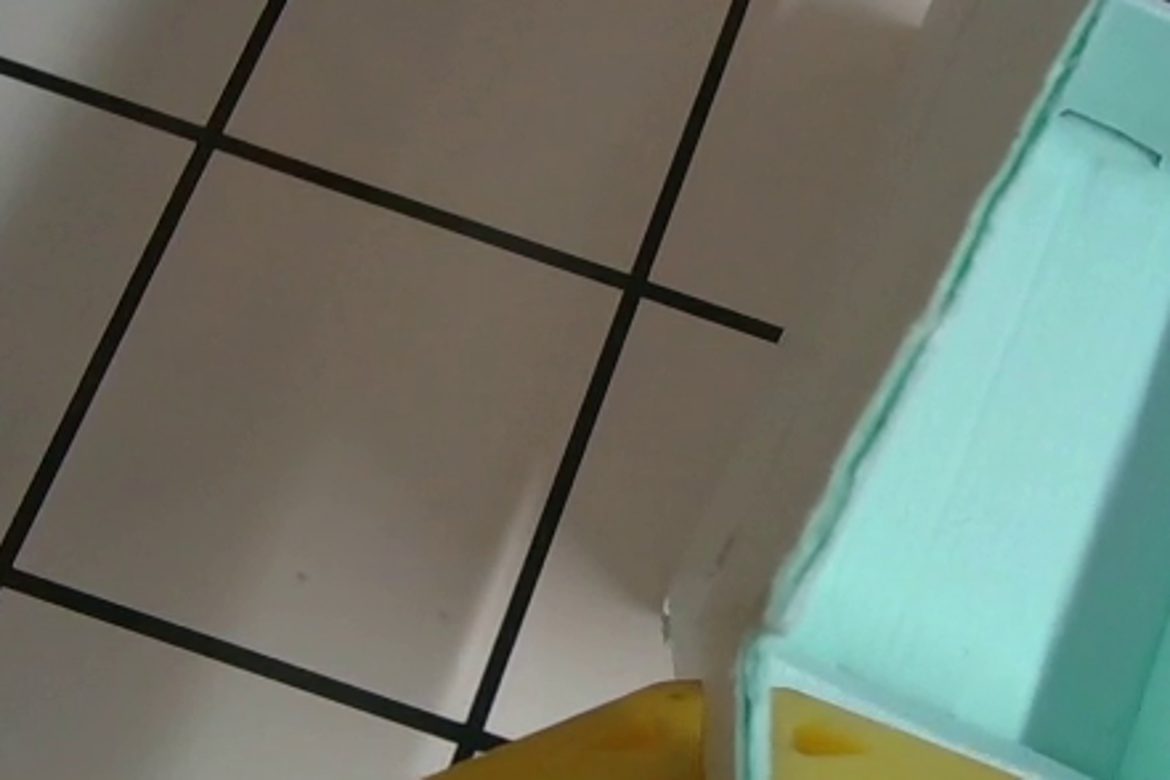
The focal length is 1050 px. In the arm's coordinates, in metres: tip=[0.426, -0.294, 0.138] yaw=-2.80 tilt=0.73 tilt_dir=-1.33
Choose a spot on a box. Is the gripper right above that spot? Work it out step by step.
Box: pixel (1112, 486)
Spot straight below the gripper: (665, 682)
Offset right in the picture ≈ 0.097 m
Offset up in the picture ≈ 0.040 m
Picture right, in the arm's axes = (cos(yaw), sin(yaw)) = (cos(-2.80), sin(-2.80)) = (-0.942, -0.335)
Picture up, in the arm's axes = (-sin(yaw), cos(yaw)) = (0.335, -0.942)
Move = offset right · picture right + offset up · picture up = 0.097 · (-0.942, -0.335) + 0.040 · (0.335, -0.942) = (-0.078, -0.070) m
Target = tip + move = (0.426, -0.294) + (-0.078, -0.070) = (0.348, -0.364) m
Length of the move = √((-0.078)² + (-0.070)²) = 0.105 m
Lined up (within 0.02 m)? 0.105 ≥ 0.02, so no
